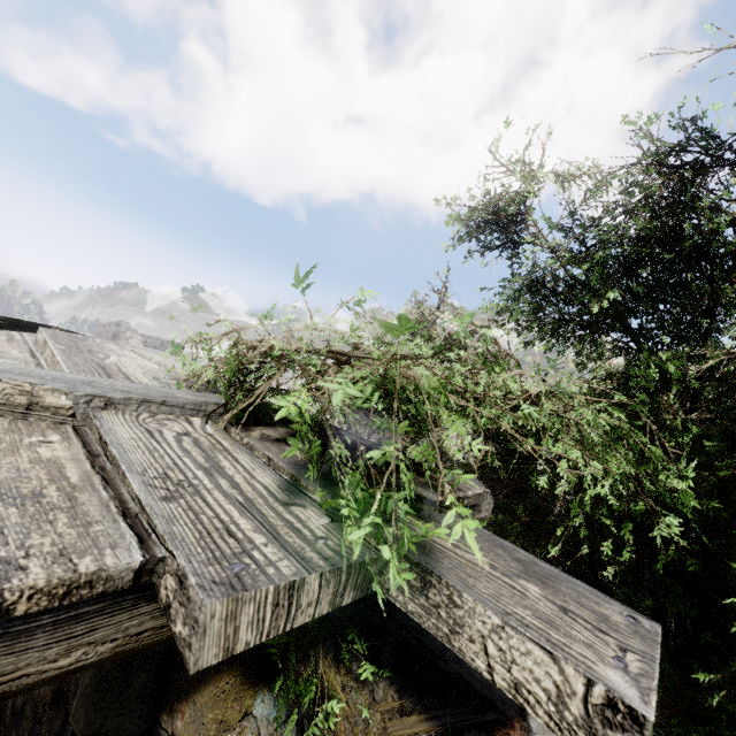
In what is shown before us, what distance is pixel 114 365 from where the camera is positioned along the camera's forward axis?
2.65 meters

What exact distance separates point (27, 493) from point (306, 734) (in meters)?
1.37

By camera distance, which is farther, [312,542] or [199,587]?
[312,542]

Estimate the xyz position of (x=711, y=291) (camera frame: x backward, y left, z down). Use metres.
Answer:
(-3.79, -3.54, -0.79)

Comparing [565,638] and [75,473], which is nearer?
[565,638]

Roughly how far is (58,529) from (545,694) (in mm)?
1166

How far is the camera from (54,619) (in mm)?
774

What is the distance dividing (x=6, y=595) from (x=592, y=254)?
17.0 ft

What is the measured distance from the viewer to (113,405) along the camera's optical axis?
1.66 meters

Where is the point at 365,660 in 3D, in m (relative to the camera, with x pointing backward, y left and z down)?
(-1.79, 0.01, 1.42)

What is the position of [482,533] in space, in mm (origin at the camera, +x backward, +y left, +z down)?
(-1469, -457, 659)

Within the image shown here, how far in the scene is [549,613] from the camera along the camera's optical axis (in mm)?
986

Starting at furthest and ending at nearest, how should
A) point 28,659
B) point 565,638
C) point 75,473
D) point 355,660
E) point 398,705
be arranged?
point 355,660, point 398,705, point 75,473, point 565,638, point 28,659

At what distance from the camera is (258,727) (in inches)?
83.4

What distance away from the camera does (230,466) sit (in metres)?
1.44

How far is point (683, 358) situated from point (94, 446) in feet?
17.6

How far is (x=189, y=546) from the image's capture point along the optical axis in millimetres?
875

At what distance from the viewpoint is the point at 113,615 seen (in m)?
0.85

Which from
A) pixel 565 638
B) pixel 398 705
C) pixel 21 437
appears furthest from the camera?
pixel 398 705

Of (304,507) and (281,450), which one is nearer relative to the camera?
(304,507)

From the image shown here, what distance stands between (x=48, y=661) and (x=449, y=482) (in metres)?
1.75

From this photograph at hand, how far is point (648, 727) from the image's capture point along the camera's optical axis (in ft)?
2.30

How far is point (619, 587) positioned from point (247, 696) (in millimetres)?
6832
